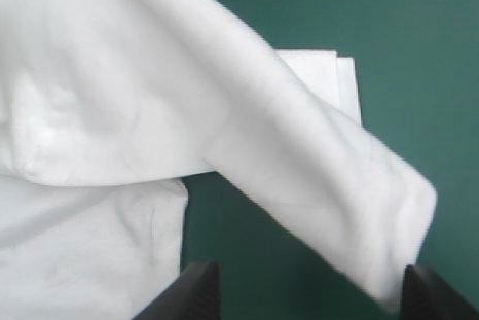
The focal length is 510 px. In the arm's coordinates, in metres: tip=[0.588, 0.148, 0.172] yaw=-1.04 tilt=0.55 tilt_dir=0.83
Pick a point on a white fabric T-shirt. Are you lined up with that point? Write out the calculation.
White fabric T-shirt: pixel (183, 97)
Where the gripper would land: (342, 280)
Gap right in the image ≈ -0.056 m
Gap up in the image ≈ 0.065 m
Image right, in the arm's axes = (cos(yaw), sin(yaw)) = (cos(-1.04), sin(-1.04)) = (0.506, -0.862)
Image up, in the arm's axes = (-sin(yaw), cos(yaw)) = (0.862, 0.506)
Move = gap right × image right + gap up × image up = -0.056 × (0.506, -0.862) + 0.065 × (0.862, 0.506) = (0.028, 0.081) m
Target = tip + move = (0.588, 0.148) + (0.028, 0.081) = (0.616, 0.229) m
Length of the move = √(0.028² + 0.081²) = 0.086 m
Lined up (within 0.02 m)? 0.086 ≥ 0.02, so no
